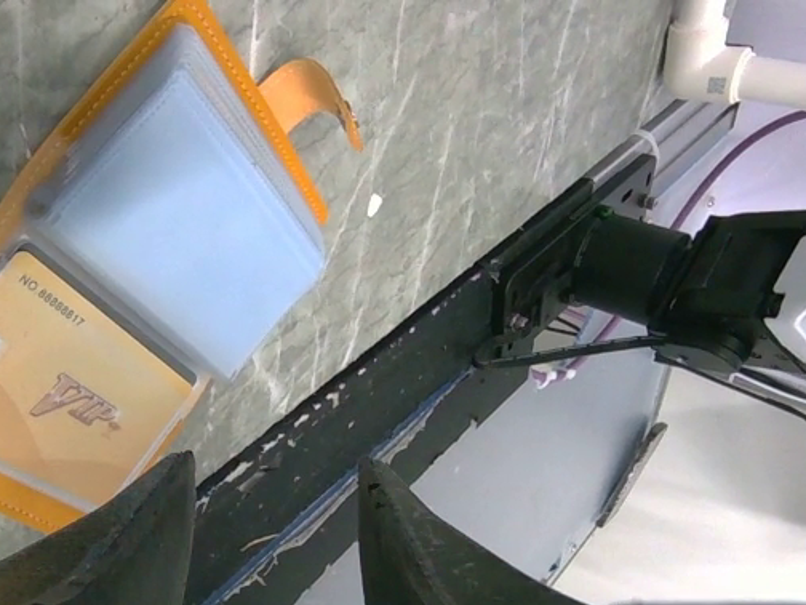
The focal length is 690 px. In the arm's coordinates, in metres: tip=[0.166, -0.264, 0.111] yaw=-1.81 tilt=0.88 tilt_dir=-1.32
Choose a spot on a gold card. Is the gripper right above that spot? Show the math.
Gold card: at (39, 391)
Where the gripper would land: (60, 341)
Error right in the picture ≈ -0.009 m
Error up in the picture ≈ -0.014 m
Picture right, in the arm's axes = (cos(yaw), sin(yaw)) = (cos(-1.81), sin(-1.81)) = (-0.237, -0.972)
Picture up, in the arm's axes = (-sin(yaw), cos(yaw)) = (0.972, -0.237)
Move = error right · picture right + error up · picture up = -0.009 · (-0.237, -0.972) + (-0.014) · (0.972, -0.237) = (-0.011, 0.012) m
Target = tip + move = (0.166, -0.264) + (-0.011, 0.012) = (0.155, -0.252) m
Length of the move = √((-0.011)² + 0.012²) = 0.016 m
Lined up (within 0.02 m)? 0.016 < 0.02, so yes
